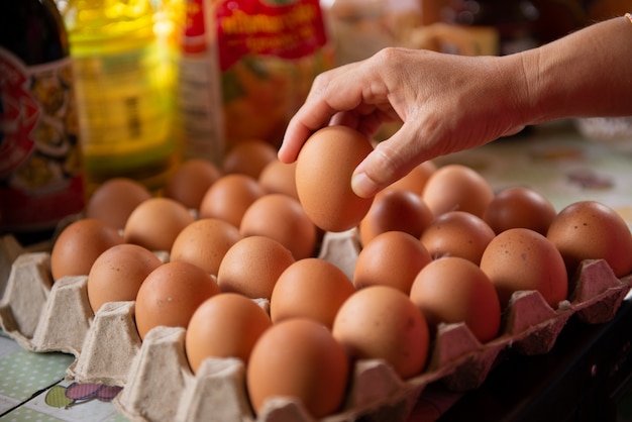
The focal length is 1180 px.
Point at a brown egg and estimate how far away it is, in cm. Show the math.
Position in the image: (332, 178)
Edges: (331, 230), (332, 126)
Size in the image = sqrt((332 - 331)^2 + (230 - 126)^2) = 104 px
Real size ≈ 5.6 cm
Distance = focal length * real size / size in the image = 1180 * 5.6 / 104 = 63.5 cm
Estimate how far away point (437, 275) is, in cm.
57.9
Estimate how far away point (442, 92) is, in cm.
62.2
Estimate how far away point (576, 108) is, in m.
0.66
